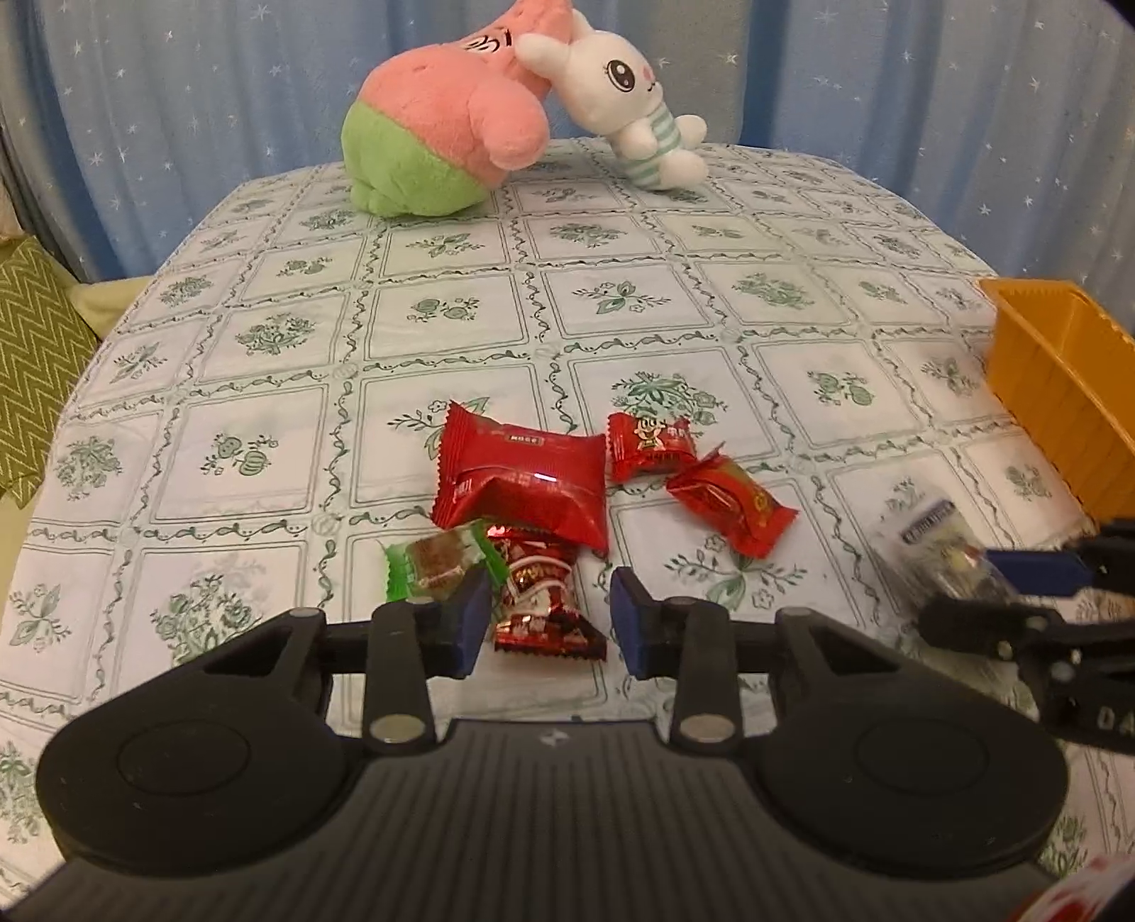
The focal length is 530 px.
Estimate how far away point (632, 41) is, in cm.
54.0
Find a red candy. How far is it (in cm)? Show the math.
Location: (644, 446)
Opposite edges: (610, 448), (693, 441)
Size in pixels = √((693 - 610)² + (448 - 441)²) = 83 px
Real size ≈ 3.3 cm
Depth = focal length · real size / size in pixels = 530 · 3.3 / 83 = 21.1 cm
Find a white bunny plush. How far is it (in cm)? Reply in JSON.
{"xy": [604, 84], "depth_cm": 33.4}
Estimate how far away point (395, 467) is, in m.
0.213
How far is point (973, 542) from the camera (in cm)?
15.1
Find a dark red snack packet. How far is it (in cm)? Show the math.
Location: (498, 471)
Opposite edges: (439, 464), (604, 491)
Size in pixels = √((604 - 439)² + (491 - 464)²) = 167 px
Real size ≈ 6.0 cm
Depth = focal length · real size / size in pixels = 530 · 6.0 / 167 = 19.0 cm
